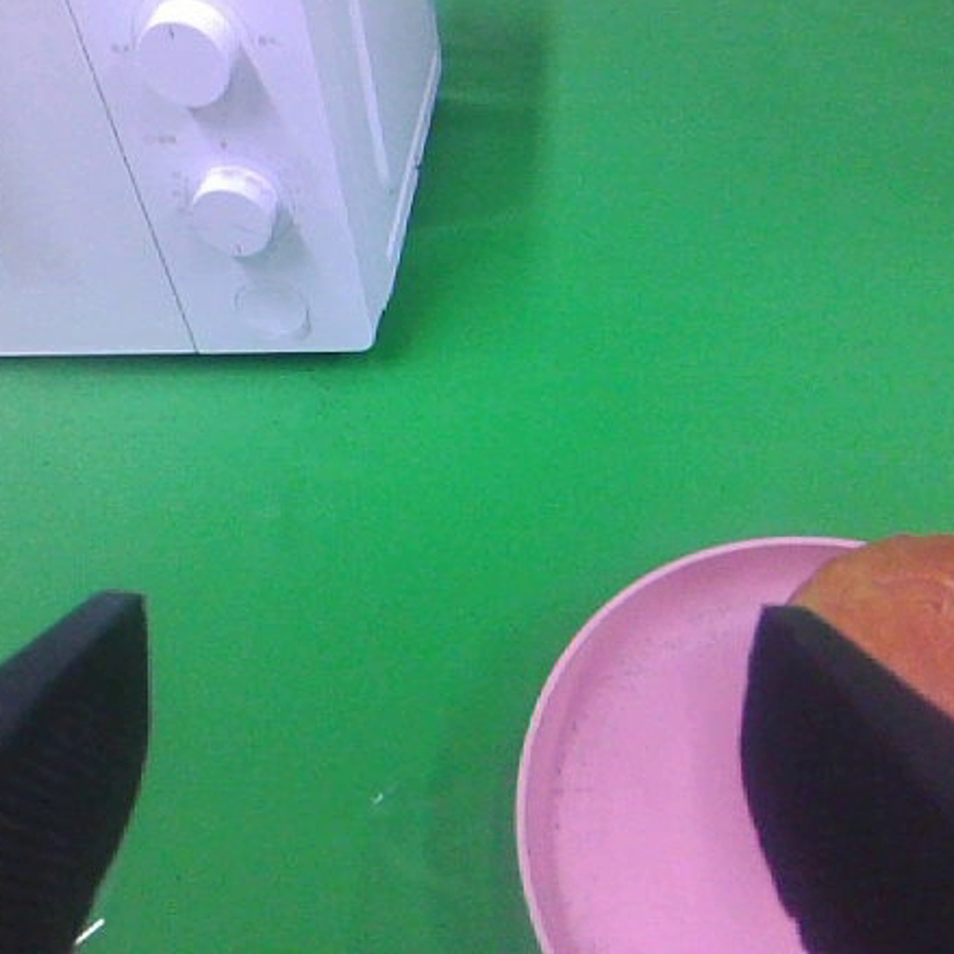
Q: Would the round button at pixel (185, 40) survive a crop that discards the left half of the image?
A: no
Q: Should the camera pan right to bring the round button at pixel (185, 40) to the centre of the shot?
A: no
